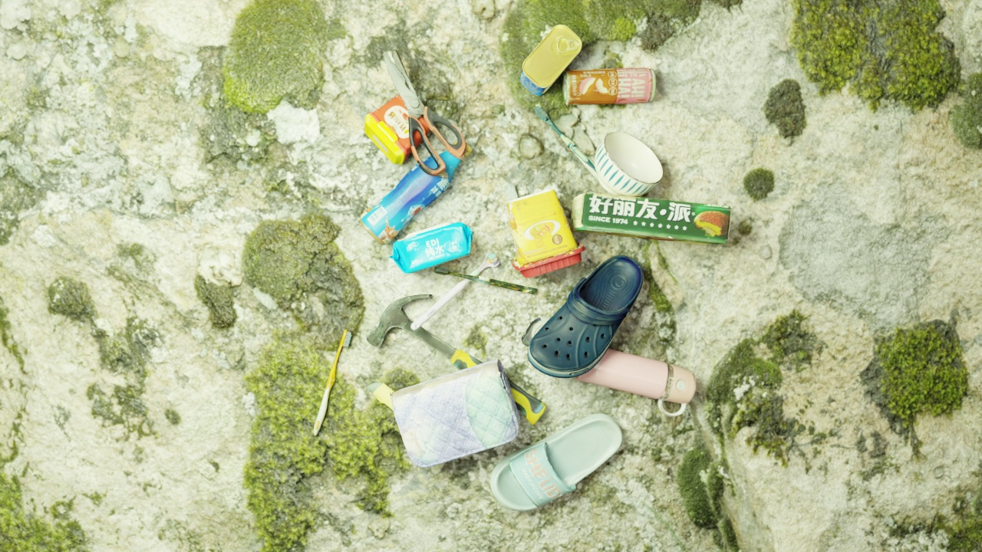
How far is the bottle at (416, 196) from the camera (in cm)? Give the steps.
Edges: (371, 234), (453, 155)
Physical span across the line of sight ≈ 19.0 cm
Span in the image = sqrt((453 - 371)^2 + (234 - 155)^2) = 114 px
Focal length ≈ 700 px
Distance from the camera = focal length * physical span / span in the image = 700 * 19.0 / 114 = 116.7 cm
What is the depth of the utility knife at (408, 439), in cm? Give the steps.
Edges: (375, 382), (422, 454)
Physical span across the line of sight ≈ 14.8 cm
Span in the image = sqrt((422 - 375)^2 + (454 - 382)^2) = 86 px
Distance from the camera = focal length * physical span / span in the image = 700 * 14.8 / 86 = 120.5 cm
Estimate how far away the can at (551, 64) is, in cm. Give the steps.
Edges: (573, 31), (525, 87)
Physical span across the line of sight ≈ 12.1 cm
Span in the image = sqrt((573 - 525)^2 + (87 - 31)^2) = 74 px
Distance from the camera = focal length * physical span / span in the image = 700 * 12.1 / 74 = 114.5 cm
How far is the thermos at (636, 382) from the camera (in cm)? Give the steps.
Edges: (599, 361), (692, 398)
Physical span across the line of sight ≈ 17.0 cm
Span in the image = sqrt((692 - 599)^2 + (398 - 361)^2) = 100 px
Distance from the camera = focal length * physical span / span in the image = 700 * 17.0 / 100 = 119.0 cm
